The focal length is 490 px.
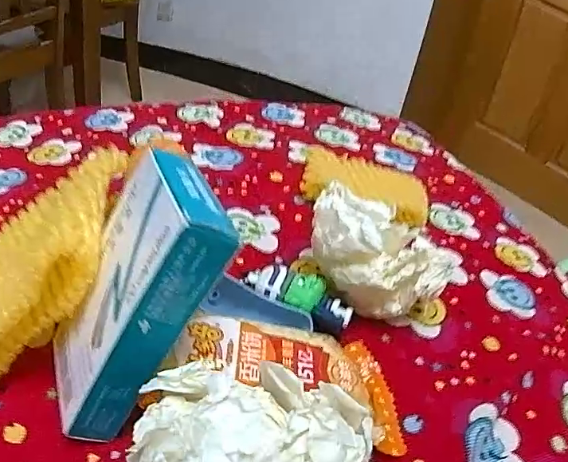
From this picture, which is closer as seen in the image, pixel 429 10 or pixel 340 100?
pixel 429 10

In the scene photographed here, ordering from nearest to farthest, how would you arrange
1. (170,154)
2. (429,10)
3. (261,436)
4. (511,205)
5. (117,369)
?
1. (261,436)
2. (117,369)
3. (170,154)
4. (429,10)
5. (511,205)

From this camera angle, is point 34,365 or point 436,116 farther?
point 436,116

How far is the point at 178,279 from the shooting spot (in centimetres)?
12.6

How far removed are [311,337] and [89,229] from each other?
0.092 m

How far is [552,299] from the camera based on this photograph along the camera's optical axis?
270 millimetres

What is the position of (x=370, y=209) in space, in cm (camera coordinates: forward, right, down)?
(22.1, 3.9, -1.1)

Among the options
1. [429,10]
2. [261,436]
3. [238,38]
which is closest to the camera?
[261,436]

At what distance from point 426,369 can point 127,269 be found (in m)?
0.138

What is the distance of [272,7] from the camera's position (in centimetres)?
175.8

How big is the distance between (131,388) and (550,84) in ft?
5.963

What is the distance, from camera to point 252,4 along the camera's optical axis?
5.860ft

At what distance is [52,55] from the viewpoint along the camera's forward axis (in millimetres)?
1132

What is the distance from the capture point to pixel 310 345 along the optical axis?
7.08 inches

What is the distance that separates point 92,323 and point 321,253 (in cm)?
10.3

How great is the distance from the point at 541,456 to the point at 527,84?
1733mm

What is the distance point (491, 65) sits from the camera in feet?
5.352

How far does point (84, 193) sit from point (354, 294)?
0.118m

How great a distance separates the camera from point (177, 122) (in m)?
0.371

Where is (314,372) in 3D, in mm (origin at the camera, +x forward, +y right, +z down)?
(168, 11, 49)

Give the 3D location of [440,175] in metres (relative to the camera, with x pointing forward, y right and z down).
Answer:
(0.380, 0.124, -0.049)

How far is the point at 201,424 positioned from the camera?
0.342 feet

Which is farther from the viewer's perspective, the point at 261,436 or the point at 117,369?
the point at 117,369
